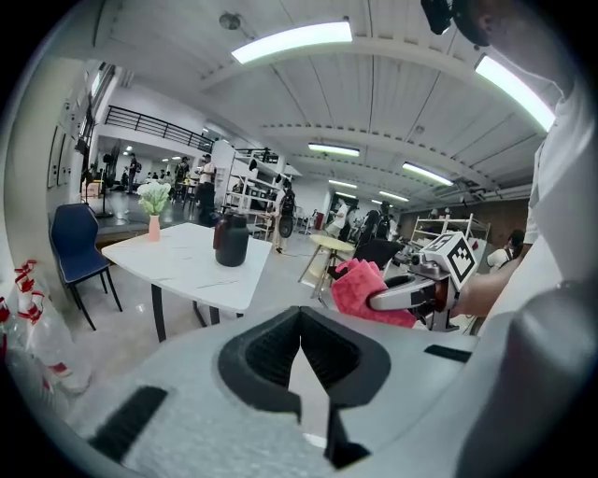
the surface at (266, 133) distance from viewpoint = 3.238 m.
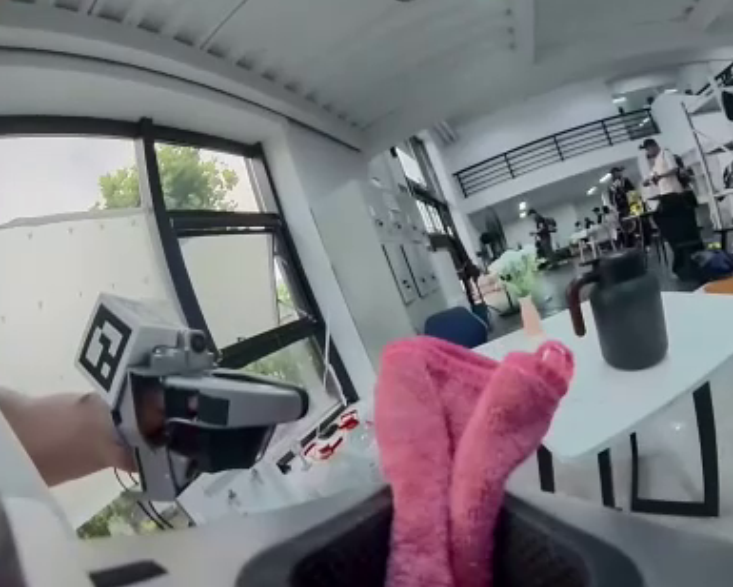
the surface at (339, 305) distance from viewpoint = 2.166 m.
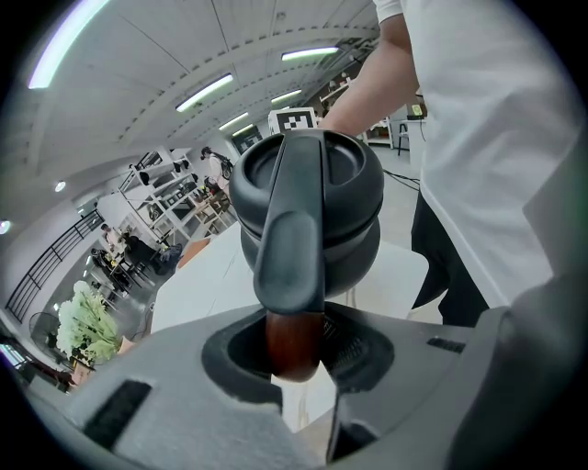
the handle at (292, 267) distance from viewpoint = 0.066 m.
